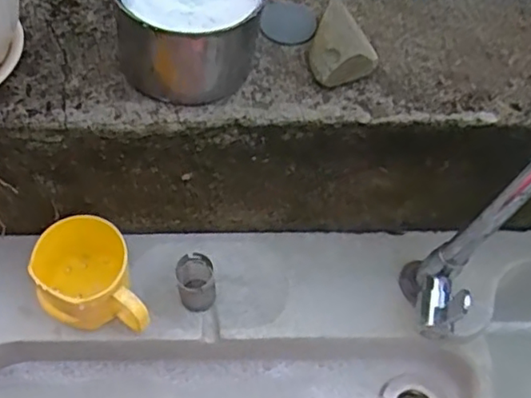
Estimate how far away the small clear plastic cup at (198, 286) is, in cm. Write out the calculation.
Edges: (193, 252), (201, 312)
Real size ~ 4.9 cm
Size in pixels = sqrt((201 - 193)**2 + (312 - 252)**2) = 61 px
Focal length ~ 620 px
Depth = focal length * real size / size in pixels = 620 * 4.9 / 61 = 49.8 cm
